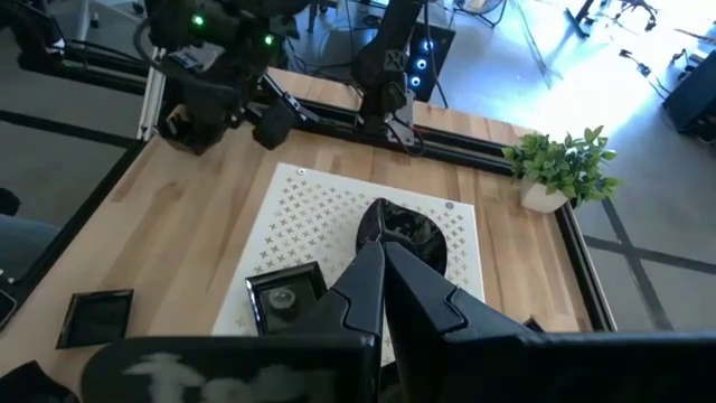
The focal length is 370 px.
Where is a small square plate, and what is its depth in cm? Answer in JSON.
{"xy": [97, 311], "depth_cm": 40.6}
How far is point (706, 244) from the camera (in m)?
2.04
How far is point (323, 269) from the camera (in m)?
0.33
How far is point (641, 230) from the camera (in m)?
2.02
